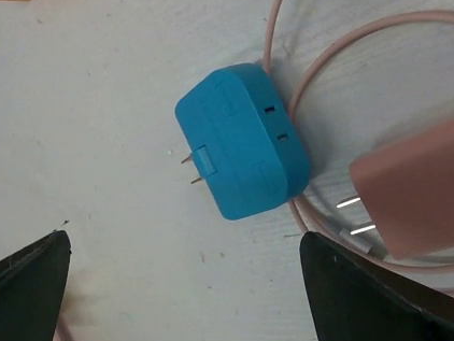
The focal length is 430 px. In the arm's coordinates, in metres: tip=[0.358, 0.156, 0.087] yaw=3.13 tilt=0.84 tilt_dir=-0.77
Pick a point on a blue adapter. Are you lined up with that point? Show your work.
Blue adapter: at (244, 142)
Where the gripper would land if it went straight down: (258, 202)
Error right in the picture ≈ -0.007 m
Error up in the picture ≈ 0.027 m
Picture right, in the arm's axes = (cos(yaw), sin(yaw)) = (cos(3.13), sin(3.13)) = (-1.000, 0.012)
Picture up, in the arm's axes = (-sin(yaw), cos(yaw)) = (-0.012, -1.000)
Move = error right × picture right + error up × picture up = -0.007 × (-1.000, 0.012) + 0.027 × (-0.012, -1.000) = (0.007, -0.027) m
Goal = tip + move = (0.358, 0.156) + (0.007, -0.027) = (0.365, 0.129) m
Length of the move = √(0.007² + (-0.027)²) = 0.028 m
Lined up (within 0.02 m)? 0.028 ≥ 0.02, so no
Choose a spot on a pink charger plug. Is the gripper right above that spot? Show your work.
Pink charger plug: at (433, 196)
Where the gripper would land if it went straight down: (258, 202)
Error right in the picture ≈ 0.066 m
Error up in the picture ≈ 0.020 m
Picture right, in the arm's axes = (cos(yaw), sin(yaw)) = (cos(3.13), sin(3.13)) = (-1.000, 0.012)
Picture up, in the arm's axes = (-sin(yaw), cos(yaw)) = (-0.012, -1.000)
Move = error right × picture right + error up × picture up = 0.066 × (-1.000, 0.012) + 0.020 × (-0.012, -1.000) = (-0.066, -0.019) m
Goal = tip + move = (0.358, 0.156) + (-0.066, -0.019) = (0.292, 0.137) m
Length of the move = √((-0.066)² + (-0.019)²) = 0.069 m
Lined up (within 0.02 m)? 0.069 ≥ 0.02, so no
